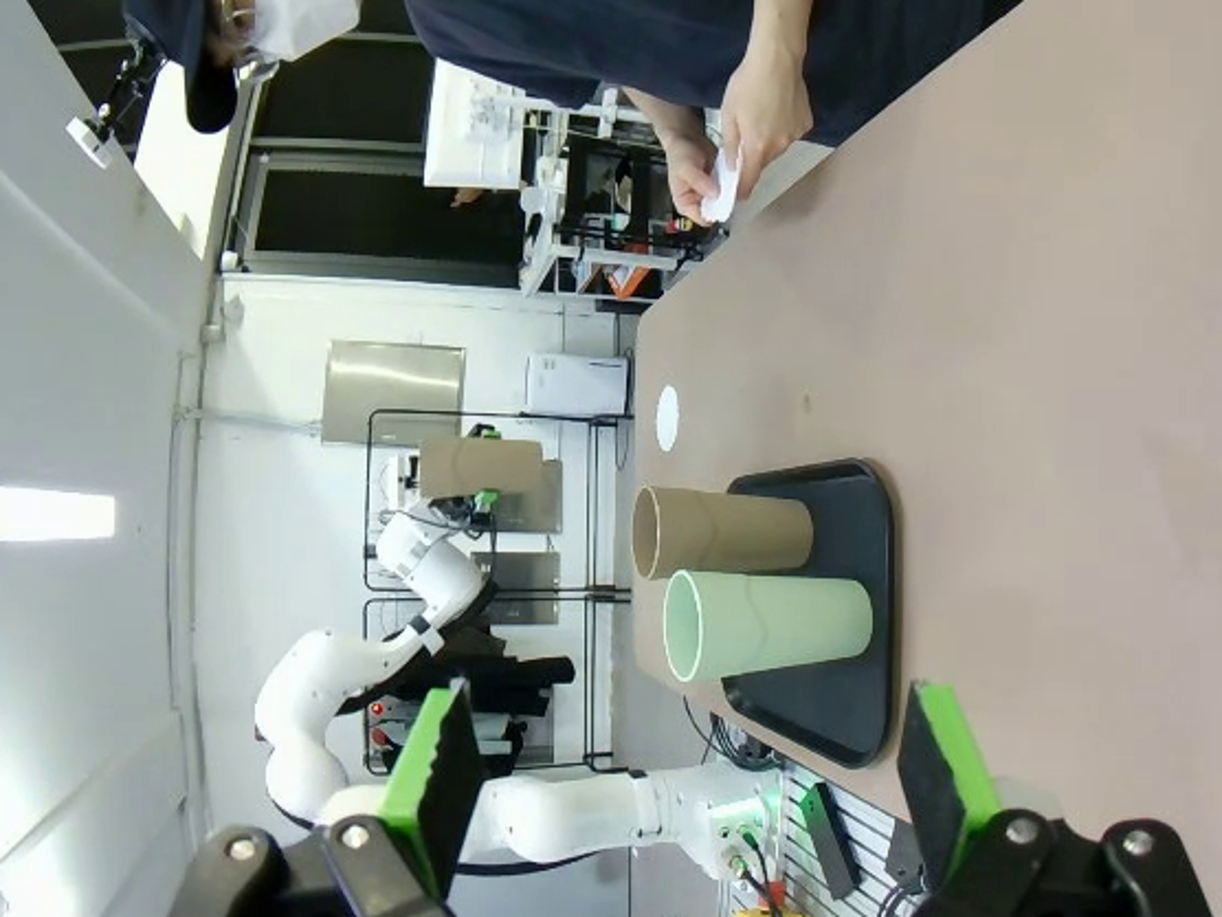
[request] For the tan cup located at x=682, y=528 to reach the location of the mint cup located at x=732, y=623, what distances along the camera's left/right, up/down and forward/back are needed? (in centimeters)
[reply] Right 3.3 cm; down 6.5 cm; back 10.0 cm.
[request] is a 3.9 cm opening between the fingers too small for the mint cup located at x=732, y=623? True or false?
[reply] True.
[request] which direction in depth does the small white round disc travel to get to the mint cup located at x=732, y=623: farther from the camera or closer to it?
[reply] Closer.
